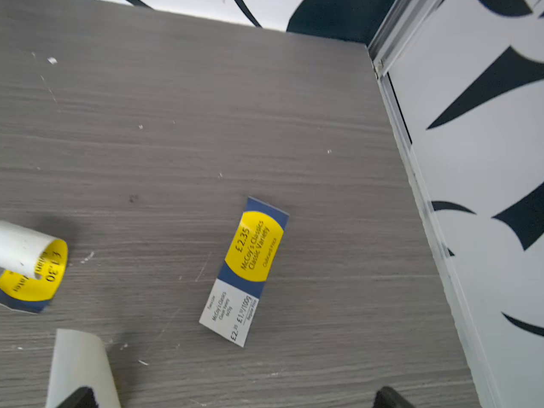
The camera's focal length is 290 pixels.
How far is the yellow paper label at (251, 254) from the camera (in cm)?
24.2
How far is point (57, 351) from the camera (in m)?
0.156
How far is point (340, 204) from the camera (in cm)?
29.2
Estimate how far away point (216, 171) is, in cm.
28.1
